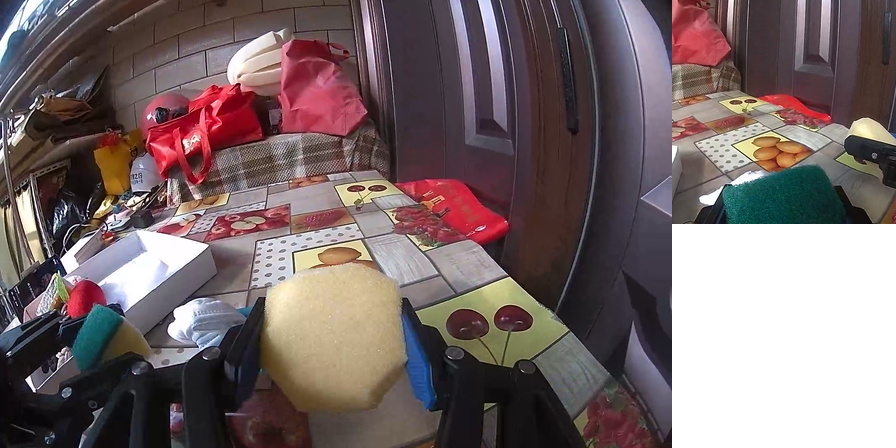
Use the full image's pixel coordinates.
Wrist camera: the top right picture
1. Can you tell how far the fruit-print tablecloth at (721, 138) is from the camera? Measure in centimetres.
37.1 centimetres
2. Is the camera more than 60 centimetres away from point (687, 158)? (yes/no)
No
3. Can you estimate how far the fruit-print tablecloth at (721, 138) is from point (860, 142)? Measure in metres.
0.286 metres
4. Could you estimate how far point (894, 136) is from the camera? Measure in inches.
7.5 inches
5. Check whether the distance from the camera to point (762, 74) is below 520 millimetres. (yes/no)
No
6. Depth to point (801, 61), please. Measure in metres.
0.837 metres
